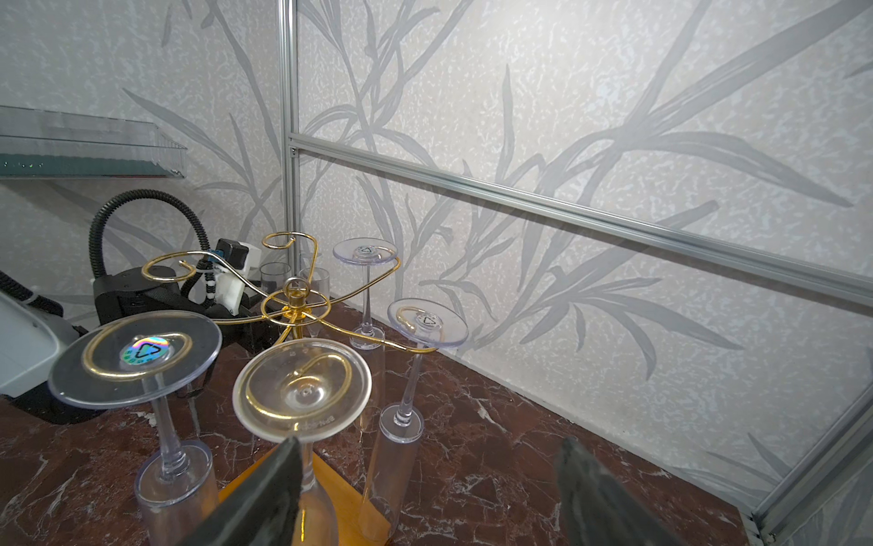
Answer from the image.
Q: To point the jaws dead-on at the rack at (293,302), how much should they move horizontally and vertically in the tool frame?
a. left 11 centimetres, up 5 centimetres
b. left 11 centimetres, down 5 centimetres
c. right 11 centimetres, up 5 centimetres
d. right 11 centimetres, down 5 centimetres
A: b
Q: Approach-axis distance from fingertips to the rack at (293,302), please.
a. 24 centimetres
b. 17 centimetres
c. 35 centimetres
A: b
